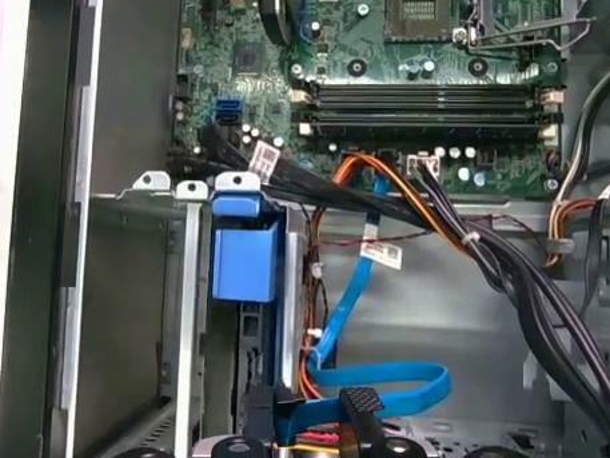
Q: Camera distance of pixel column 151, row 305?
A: 0.336 meters
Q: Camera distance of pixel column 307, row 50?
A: 0.350 meters
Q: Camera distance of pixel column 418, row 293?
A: 0.355 meters
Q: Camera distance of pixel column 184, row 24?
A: 0.358 meters
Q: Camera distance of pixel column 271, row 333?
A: 0.211 meters
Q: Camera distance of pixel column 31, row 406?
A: 0.189 meters
